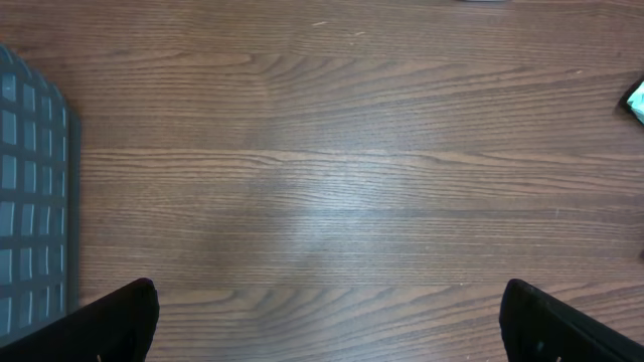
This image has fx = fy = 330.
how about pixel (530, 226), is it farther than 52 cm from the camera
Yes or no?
no

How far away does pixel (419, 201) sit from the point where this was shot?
approximately 40 cm

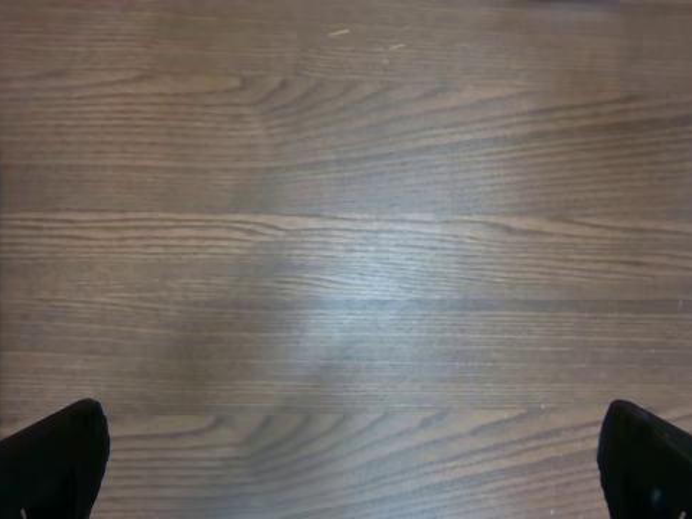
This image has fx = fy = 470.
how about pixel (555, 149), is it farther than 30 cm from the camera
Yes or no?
yes

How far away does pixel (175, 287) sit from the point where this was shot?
approximately 38 cm

